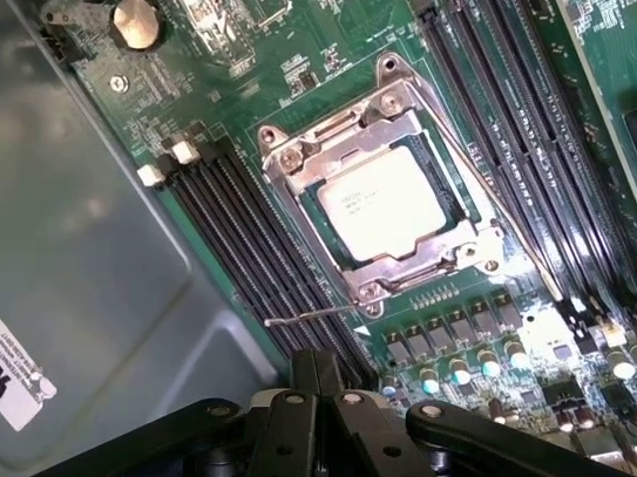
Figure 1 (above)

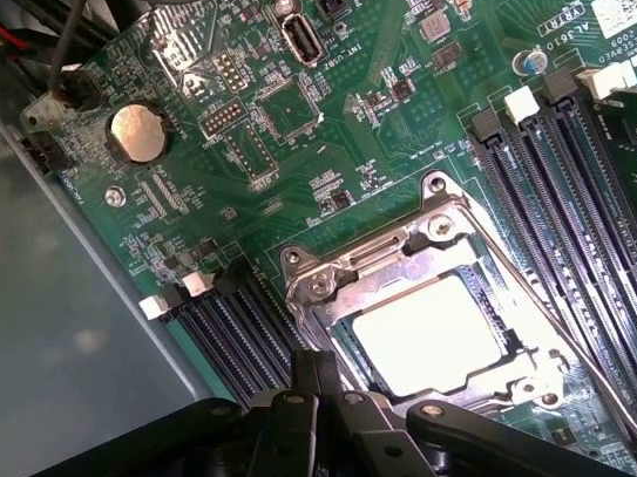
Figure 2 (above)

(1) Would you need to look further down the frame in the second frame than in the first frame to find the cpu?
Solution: yes
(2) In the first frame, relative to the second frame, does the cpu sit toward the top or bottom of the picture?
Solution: top
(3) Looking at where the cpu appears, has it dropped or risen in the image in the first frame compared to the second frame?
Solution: risen
